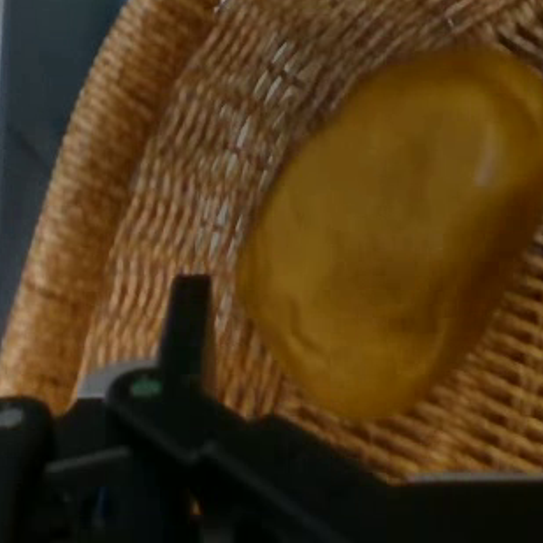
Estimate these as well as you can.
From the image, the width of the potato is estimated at 6 cm.
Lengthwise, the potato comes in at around 9 cm.
